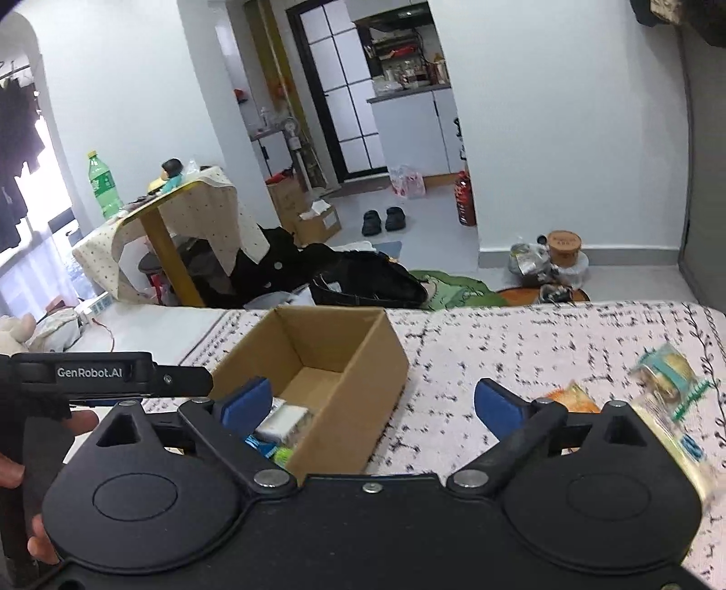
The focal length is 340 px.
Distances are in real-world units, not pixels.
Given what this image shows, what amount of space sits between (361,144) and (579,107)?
2.391 metres

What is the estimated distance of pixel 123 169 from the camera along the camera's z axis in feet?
4.652

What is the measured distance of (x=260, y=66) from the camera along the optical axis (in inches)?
102.46

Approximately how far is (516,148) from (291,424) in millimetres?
1177

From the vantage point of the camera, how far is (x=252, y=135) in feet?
8.234

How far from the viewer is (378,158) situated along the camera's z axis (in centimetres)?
299.5

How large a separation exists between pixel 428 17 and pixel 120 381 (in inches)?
114.21

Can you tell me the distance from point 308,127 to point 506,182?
2439mm

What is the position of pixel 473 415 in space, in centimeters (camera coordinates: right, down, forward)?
(9.8, 11.3, 30.2)

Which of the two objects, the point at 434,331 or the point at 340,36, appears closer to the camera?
the point at 434,331

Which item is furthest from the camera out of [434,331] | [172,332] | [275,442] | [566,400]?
[172,332]

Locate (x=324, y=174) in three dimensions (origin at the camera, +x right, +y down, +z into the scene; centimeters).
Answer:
(-46.7, -122.2, 316.4)

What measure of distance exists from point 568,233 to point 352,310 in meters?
1.092

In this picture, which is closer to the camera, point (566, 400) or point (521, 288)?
point (566, 400)

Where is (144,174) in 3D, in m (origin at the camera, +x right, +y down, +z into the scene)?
(-1.277, -0.693, 1.499)

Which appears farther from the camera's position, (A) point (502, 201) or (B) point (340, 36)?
(B) point (340, 36)

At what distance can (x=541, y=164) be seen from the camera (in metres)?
1.069

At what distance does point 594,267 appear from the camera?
1.155m

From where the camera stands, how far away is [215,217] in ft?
3.914

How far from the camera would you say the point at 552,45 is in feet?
2.548

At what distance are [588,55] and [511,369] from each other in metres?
1.147

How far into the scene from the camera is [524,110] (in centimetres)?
97.3

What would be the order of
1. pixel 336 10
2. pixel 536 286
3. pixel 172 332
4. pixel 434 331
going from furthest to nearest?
1. pixel 336 10
2. pixel 536 286
3. pixel 172 332
4. pixel 434 331
